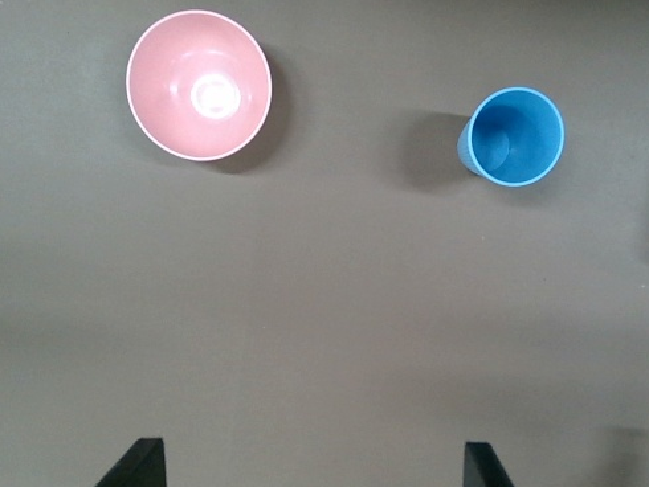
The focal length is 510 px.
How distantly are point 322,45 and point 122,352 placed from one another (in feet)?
1.30

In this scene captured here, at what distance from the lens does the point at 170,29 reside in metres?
0.49

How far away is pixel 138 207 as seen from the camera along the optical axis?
56.0 cm

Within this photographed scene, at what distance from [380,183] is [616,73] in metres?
0.27

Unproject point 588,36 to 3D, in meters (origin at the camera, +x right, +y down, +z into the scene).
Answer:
(0.274, -0.215, 0.524)

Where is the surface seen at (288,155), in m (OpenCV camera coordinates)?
(-0.038, -0.092, 0.548)

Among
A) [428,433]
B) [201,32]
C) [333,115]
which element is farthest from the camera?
[428,433]

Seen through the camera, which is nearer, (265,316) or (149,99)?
(149,99)

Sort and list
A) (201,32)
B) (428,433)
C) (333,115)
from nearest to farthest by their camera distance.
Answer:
(201,32) → (333,115) → (428,433)

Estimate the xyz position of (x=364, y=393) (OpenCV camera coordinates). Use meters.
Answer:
(0.046, 0.171, 0.574)

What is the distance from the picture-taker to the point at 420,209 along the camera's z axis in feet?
1.80

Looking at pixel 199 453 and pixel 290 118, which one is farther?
pixel 199 453

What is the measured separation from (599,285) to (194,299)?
449 mm

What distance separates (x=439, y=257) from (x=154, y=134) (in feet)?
1.03

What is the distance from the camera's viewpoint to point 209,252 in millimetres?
562

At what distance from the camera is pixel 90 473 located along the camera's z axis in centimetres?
59.5

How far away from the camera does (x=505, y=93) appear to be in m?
0.44

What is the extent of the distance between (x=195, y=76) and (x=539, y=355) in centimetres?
47.7

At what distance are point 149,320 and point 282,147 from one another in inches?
9.47

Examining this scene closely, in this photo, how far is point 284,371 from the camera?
57.3 centimetres

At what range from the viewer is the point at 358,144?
0.54 meters

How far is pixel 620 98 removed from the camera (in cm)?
53.0

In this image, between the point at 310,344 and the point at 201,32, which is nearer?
the point at 201,32
